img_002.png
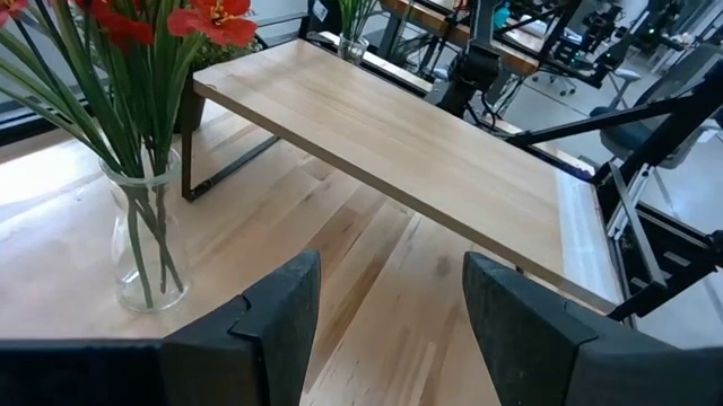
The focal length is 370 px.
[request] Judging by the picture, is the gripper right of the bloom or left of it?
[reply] right
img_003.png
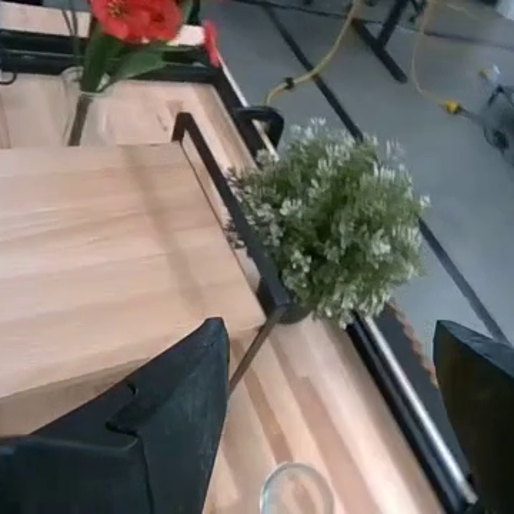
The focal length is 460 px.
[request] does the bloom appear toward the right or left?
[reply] left
